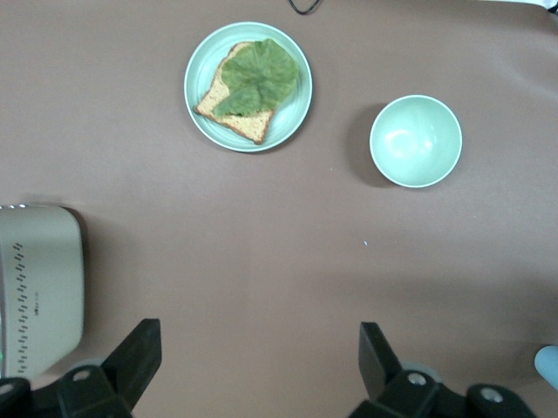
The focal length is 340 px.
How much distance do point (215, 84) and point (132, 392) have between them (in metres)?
0.482

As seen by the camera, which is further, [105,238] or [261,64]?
[105,238]

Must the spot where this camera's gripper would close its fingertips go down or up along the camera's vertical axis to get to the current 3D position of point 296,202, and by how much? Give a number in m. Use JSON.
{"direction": "up", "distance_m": 0.079}

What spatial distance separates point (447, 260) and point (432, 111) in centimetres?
24.2

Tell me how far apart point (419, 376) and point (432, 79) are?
54.5cm

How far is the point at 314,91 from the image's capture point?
1.775ft

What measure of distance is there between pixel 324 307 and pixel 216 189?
26.5cm

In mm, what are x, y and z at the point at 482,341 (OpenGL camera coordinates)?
(335, -216, -559)

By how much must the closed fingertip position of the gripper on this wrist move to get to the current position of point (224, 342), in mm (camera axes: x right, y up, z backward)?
(-86, -157, -403)

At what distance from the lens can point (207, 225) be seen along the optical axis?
557 mm

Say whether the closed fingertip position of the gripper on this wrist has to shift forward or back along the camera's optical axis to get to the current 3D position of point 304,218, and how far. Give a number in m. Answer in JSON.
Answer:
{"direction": "forward", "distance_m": 0.389}

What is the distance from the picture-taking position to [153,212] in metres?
0.558

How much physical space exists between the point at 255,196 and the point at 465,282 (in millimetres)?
373

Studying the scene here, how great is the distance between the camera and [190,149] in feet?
1.807

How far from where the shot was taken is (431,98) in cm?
49.3

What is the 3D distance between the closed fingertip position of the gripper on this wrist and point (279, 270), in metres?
0.396

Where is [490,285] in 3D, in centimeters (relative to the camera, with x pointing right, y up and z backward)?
(34.5, -12.0, -55.3)

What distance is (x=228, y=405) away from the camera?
0.574 meters

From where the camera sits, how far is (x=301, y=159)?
21.58 inches

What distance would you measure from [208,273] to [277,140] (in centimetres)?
24.4

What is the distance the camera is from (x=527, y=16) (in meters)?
0.529

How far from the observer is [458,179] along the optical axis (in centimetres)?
54.5

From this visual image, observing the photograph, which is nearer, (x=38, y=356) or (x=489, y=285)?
(x=38, y=356)

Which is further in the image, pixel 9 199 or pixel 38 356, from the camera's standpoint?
pixel 9 199

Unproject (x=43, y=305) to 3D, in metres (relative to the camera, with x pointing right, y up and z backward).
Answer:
(-0.327, -0.127, -0.458)
